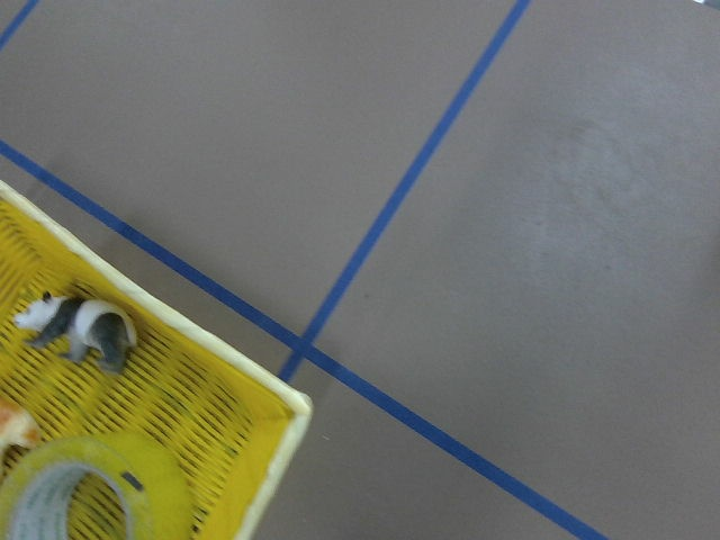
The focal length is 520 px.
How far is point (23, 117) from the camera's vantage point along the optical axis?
453 millimetres

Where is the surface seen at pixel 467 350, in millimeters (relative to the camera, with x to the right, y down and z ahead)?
(77, 59, 372)

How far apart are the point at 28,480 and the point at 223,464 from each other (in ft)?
0.414

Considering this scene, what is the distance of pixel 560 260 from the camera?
1.252ft

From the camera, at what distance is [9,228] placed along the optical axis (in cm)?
39.6

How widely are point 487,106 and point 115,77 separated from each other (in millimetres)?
322

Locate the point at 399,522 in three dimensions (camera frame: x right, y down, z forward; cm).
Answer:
(2.7, 17.1, 34.7)

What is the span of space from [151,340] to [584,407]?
311 millimetres

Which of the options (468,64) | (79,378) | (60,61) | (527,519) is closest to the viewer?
(527,519)

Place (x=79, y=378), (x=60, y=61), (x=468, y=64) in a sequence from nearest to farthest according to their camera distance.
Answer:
1. (x=79, y=378)
2. (x=468, y=64)
3. (x=60, y=61)

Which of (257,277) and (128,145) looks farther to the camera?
(128,145)

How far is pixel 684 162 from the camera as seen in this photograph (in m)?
0.391

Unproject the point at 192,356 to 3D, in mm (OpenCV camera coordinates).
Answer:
(-116, 61, 360)

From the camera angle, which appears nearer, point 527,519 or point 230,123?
point 527,519

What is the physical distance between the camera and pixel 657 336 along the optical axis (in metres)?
0.363

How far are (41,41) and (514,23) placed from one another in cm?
42.2

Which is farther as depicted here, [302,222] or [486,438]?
[302,222]

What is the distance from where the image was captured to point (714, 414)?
347mm

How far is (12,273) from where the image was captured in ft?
1.310

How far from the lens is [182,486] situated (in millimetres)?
349

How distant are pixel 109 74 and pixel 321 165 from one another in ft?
0.696

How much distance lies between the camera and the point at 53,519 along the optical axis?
1.159ft

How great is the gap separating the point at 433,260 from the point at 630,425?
17.5 centimetres
